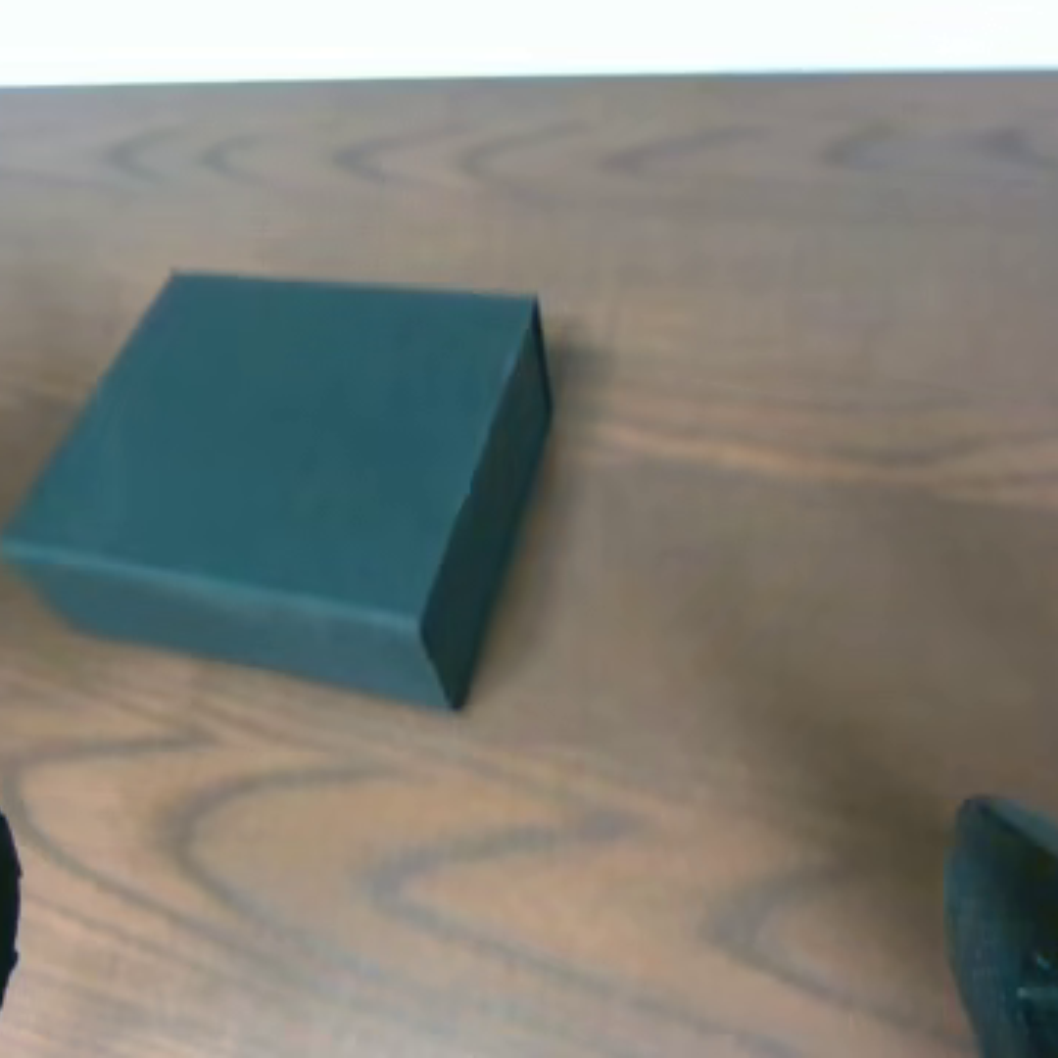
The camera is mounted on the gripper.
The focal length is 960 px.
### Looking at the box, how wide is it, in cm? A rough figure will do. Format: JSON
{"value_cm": 21}

